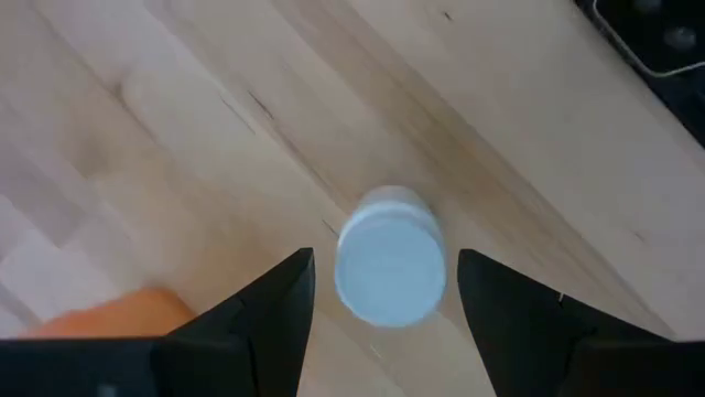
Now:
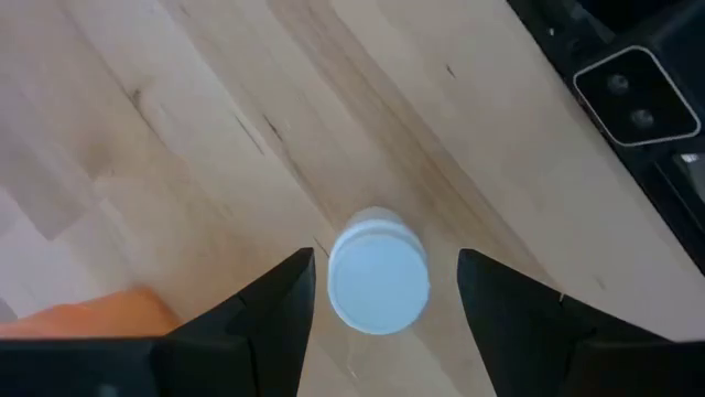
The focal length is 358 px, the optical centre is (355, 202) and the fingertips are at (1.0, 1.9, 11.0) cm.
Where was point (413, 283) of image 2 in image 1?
[426, 268]
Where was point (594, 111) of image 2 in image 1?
[621, 40]
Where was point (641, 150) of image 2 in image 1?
[681, 79]
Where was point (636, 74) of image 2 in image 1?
out of view
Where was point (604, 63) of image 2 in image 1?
out of view
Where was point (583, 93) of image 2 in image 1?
[606, 19]
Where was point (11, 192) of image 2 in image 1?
[13, 201]
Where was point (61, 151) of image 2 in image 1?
[54, 156]
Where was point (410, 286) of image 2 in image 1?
[423, 270]
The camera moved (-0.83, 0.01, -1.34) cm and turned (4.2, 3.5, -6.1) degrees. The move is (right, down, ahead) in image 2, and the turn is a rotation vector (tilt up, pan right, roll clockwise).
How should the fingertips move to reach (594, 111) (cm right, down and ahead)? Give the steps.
Match in image 1: (621, 40)
Lens distortion: small
Corrected for the turn = (621, 40) rotated by (-4.2, -3.5, 6.1) degrees = (595, 102)
Shift in y = 102 − 111 = -9 px, too small to triangulate
Depth by eye ≈ 18.0 cm
Right of the camera ≈ 12.2 cm
Down from the camera ≈ -4.6 cm
Offset = (right, down, depth) − fingertips = (12.2, -4.6, 18.0) − (1.0, 1.9, 11.0) = (11.2, -6.5, 7.0) cm
Between the fingers? no
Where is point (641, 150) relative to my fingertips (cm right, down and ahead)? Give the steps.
Match in image 1: (681, 79)
Lens distortion: small
Corrected for the turn = (681, 79) rotated by (-4.2, -3.5, 6.1) degrees = (647, 145)
Shift in x = 647 − 641 = 6 px, too small to triangulate
Depth by eye ≈ 18.8 cm
Right of the camera ≈ 15.2 cm
Down from the camera ≈ -2.8 cm
Offset = (right, down, depth) − fingertips = (15.2, -2.8, 18.8) − (1.0, 1.9, 11.0) = (14.2, -4.7, 7.8) cm
Between the fingers? no
